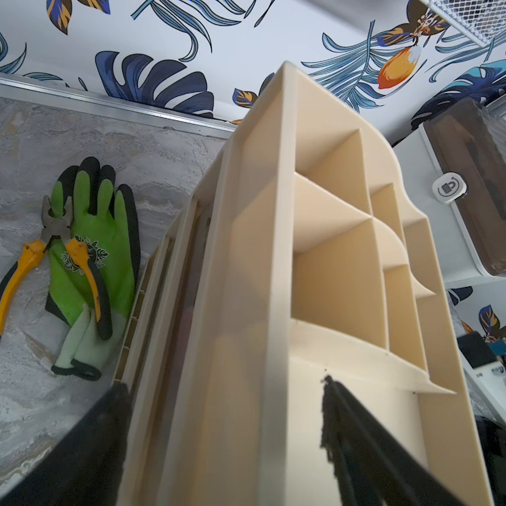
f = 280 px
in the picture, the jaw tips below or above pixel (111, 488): Above.
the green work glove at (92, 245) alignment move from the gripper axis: 15.5 centimetres to the left; 6.4 centimetres down.
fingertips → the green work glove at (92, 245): 28.0 centimetres.
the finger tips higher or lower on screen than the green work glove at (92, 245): Lower.
